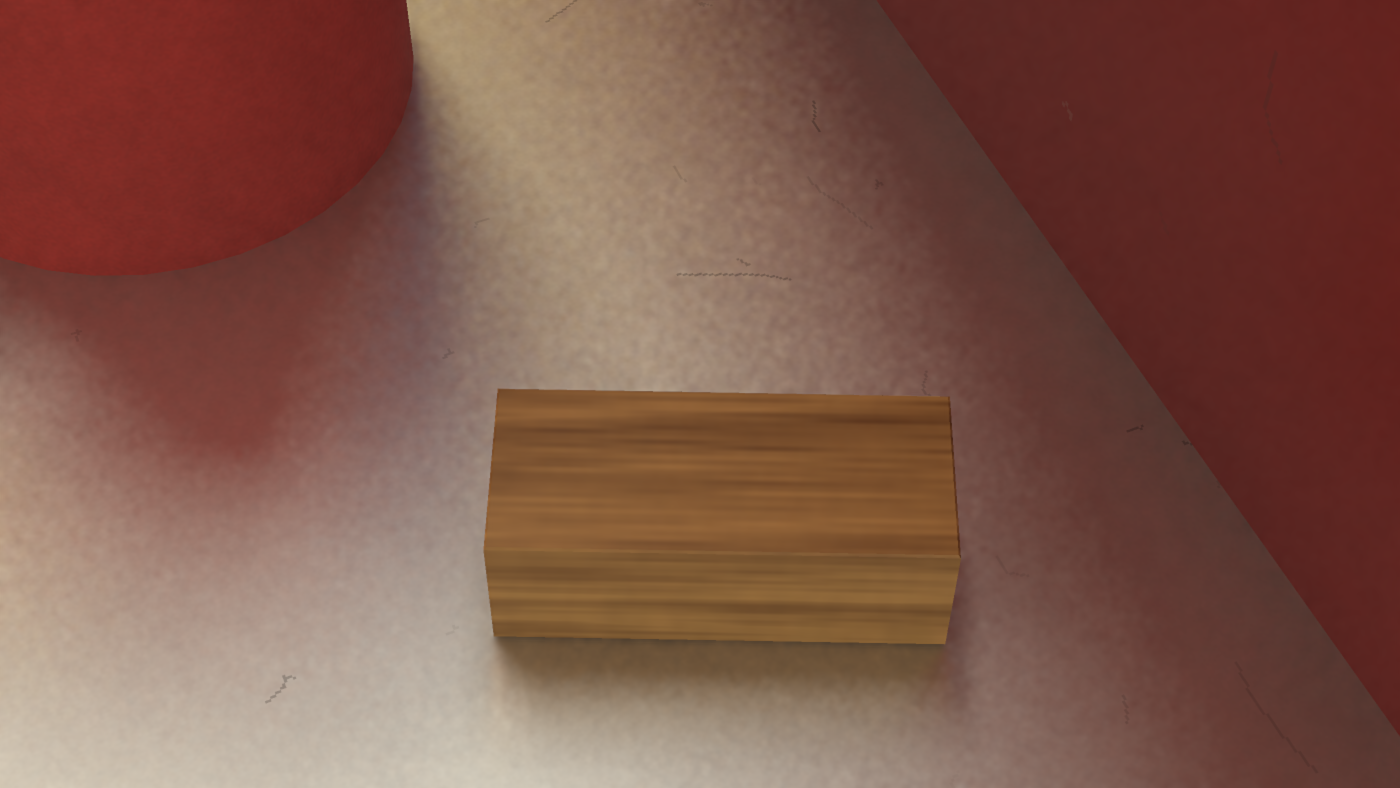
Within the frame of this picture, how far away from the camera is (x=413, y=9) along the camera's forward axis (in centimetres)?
37.6

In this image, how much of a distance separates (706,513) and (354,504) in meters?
0.056

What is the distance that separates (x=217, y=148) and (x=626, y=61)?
2.98 inches

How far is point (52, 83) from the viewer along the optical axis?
1.009ft

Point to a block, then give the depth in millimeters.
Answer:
[722, 516], 287 millimeters

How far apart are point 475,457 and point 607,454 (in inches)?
1.29

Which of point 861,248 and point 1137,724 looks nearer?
point 1137,724

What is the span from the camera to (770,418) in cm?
29.7

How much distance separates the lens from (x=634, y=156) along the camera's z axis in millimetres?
356

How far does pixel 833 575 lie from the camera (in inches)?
11.33

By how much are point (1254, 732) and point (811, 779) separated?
0.059 meters

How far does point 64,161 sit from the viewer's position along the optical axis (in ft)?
1.049

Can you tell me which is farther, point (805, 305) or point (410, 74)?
point (410, 74)

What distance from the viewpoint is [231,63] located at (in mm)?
314

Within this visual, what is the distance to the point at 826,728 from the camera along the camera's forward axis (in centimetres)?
29.3

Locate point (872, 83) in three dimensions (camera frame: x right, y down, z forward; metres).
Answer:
(0.028, -0.051, 0.366)

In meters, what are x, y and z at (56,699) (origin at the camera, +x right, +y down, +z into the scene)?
(-0.085, 0.040, 0.295)

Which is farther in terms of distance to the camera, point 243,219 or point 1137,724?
point 243,219
